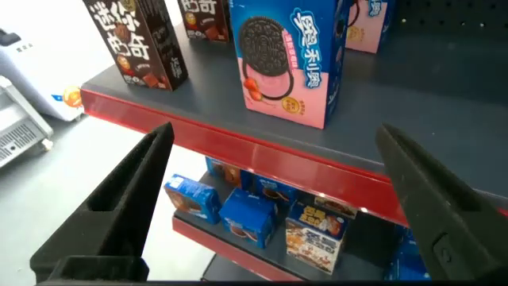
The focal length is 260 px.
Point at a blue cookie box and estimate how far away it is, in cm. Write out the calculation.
Position in the image: (248, 213)
Edges: (224, 203), (274, 229)
Apparent size = √((274 - 224)² + (229 - 203)²) = 56 px
Actual size ≈ 12.5 cm
Depth = focal length × actual size / apparent size = 260 × 12.5 / 56 = 58.0 cm
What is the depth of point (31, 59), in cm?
164.7
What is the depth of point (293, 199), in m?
0.629
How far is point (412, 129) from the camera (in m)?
0.255
